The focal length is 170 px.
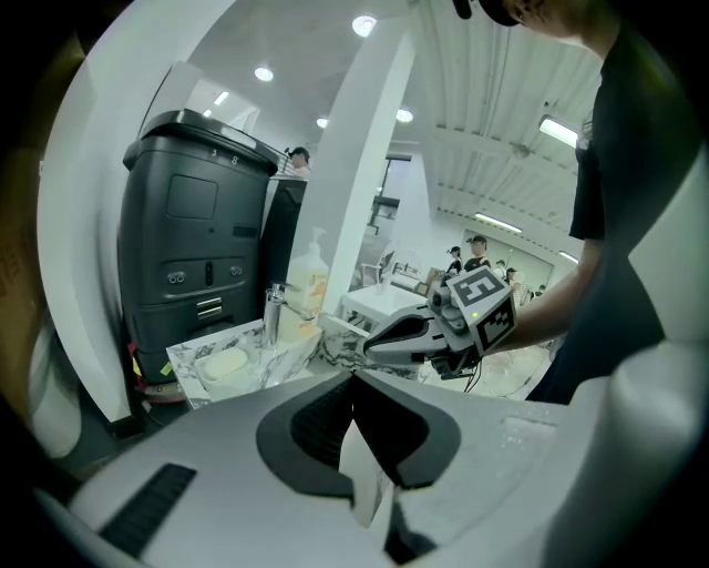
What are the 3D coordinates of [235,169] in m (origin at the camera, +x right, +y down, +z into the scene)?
(-0.408, -0.397, 0.436)

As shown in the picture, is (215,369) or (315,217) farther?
(315,217)

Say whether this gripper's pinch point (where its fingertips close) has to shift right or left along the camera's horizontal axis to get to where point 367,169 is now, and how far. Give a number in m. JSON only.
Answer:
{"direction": "right", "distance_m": 0.046}

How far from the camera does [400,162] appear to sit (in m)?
4.929

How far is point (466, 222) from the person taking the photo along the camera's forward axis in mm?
4367

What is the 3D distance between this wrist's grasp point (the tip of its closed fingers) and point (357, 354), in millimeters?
439

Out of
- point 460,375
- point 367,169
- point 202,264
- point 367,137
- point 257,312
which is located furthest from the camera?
point 257,312

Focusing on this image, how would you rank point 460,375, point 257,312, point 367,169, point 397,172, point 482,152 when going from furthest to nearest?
point 397,172, point 482,152, point 257,312, point 367,169, point 460,375

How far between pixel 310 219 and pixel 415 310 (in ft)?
1.990

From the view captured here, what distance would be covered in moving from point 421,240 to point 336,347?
5.254 meters

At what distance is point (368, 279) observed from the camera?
63.65 inches

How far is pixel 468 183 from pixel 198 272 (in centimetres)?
402.5

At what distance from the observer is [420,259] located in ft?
16.823

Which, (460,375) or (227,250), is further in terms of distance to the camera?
(227,250)

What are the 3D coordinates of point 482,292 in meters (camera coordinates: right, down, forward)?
(0.149, 0.009, 0.166)

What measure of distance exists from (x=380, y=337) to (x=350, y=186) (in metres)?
0.566

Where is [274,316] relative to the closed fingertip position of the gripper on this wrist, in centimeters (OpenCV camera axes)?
(-19.3, 2.2, 25.2)

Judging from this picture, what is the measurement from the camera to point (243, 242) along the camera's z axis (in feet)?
1.902

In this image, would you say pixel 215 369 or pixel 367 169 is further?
pixel 367 169

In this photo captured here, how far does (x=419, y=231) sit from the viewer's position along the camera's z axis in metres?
5.020

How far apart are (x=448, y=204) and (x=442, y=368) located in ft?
16.920

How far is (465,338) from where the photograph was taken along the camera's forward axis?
165 mm

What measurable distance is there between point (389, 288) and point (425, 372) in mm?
897

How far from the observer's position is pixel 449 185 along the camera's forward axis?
3.062m

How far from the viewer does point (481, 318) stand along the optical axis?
14.7 cm

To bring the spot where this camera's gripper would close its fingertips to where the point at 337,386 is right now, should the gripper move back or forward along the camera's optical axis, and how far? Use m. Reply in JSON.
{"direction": "back", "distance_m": 0.022}

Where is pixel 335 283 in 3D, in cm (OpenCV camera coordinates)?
(-8.2, -0.4, 72.1)
